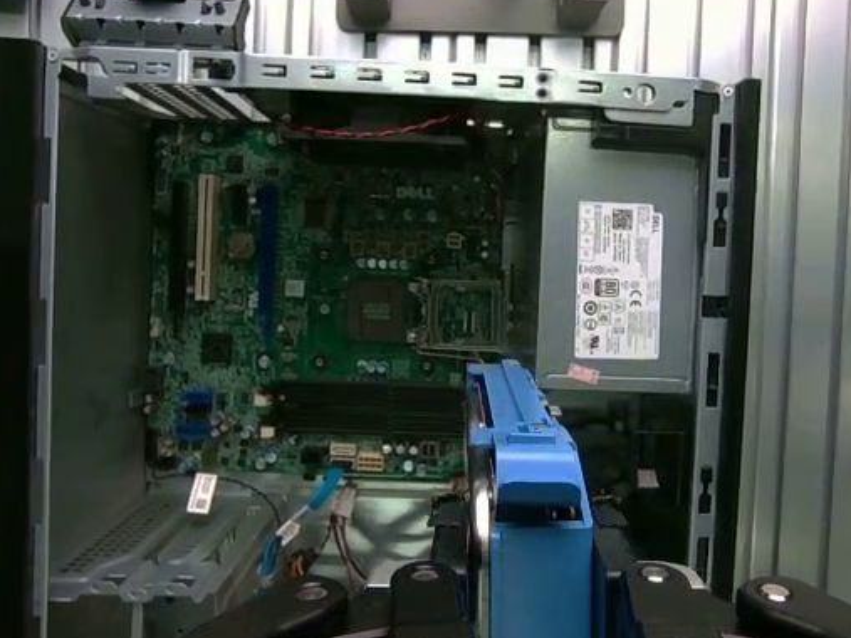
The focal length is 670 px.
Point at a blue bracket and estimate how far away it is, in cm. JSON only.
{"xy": [542, 529], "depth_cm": 12.6}
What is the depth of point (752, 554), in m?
0.50
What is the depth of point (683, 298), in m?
0.33
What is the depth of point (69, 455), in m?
0.37
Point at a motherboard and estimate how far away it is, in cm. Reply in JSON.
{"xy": [331, 291], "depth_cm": 46.6}
